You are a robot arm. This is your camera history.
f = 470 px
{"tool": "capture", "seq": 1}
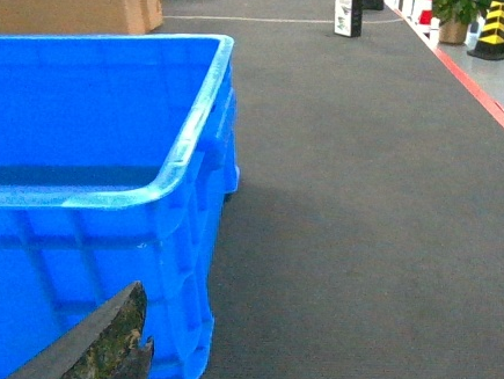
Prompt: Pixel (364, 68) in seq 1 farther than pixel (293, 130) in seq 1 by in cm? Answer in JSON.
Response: {"result_cm": 28.2}

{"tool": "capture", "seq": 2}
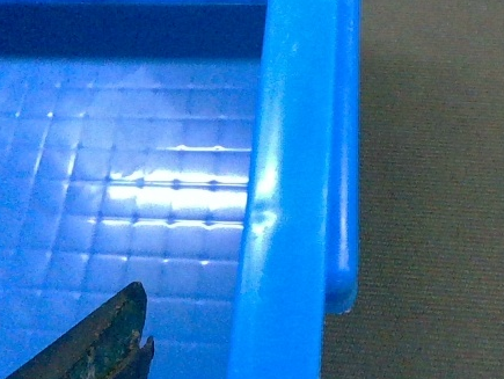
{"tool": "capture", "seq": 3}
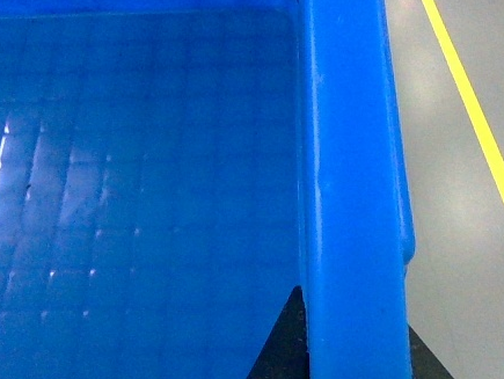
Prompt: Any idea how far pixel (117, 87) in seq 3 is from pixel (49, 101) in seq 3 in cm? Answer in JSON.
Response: {"result_cm": 4.2}

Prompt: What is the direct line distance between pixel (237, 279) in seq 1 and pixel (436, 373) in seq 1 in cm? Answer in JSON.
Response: {"result_cm": 18.6}

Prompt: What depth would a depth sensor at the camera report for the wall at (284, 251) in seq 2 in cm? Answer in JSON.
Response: {"result_cm": 8.2}

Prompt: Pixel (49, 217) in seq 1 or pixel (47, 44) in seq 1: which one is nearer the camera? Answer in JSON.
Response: {"result": "pixel (49, 217) in seq 1"}

